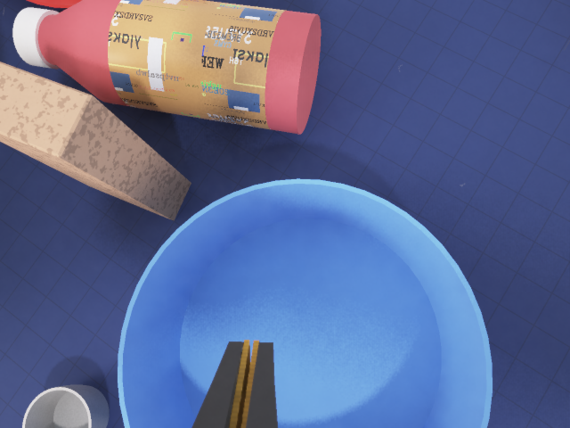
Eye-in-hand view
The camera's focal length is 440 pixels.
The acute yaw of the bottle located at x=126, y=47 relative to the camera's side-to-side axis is 12 degrees.
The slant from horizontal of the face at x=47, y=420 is 81 degrees.
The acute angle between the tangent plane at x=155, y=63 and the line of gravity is 53 degrees.
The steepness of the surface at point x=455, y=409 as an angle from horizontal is 88 degrees.
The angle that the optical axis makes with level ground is 76 degrees.
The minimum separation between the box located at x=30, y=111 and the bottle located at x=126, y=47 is 2.0 centimeters.
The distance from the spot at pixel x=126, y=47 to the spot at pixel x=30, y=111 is 7.5 centimeters.
